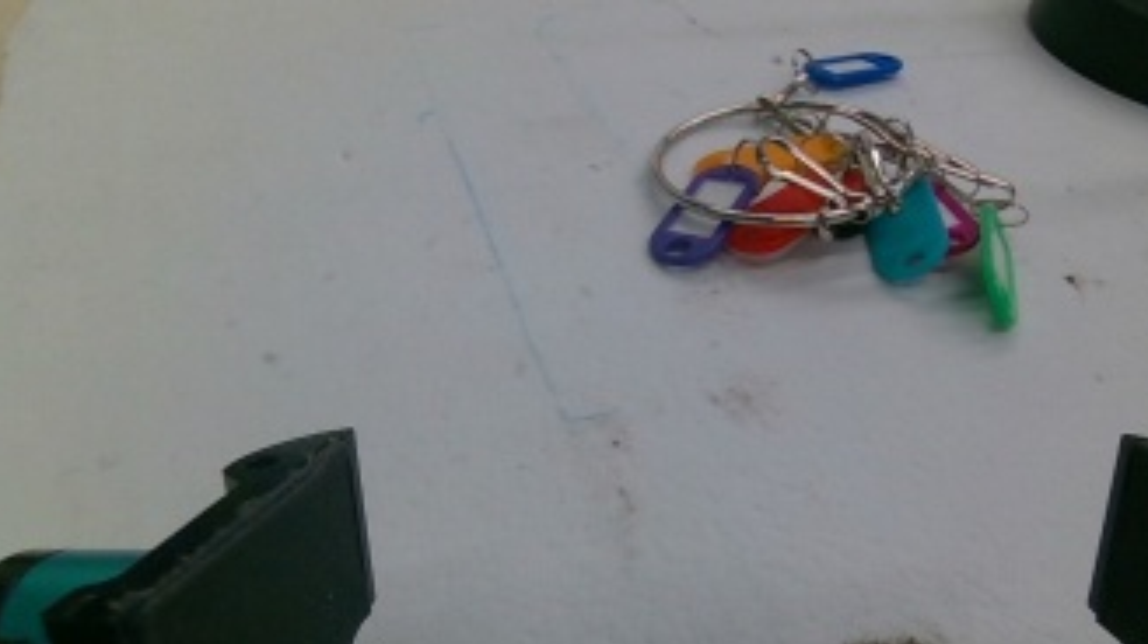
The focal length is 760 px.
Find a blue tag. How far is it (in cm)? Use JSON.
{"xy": [904, 236], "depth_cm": 22.8}
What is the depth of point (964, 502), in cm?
17.7
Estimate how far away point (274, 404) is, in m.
0.174
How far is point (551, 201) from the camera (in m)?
0.236
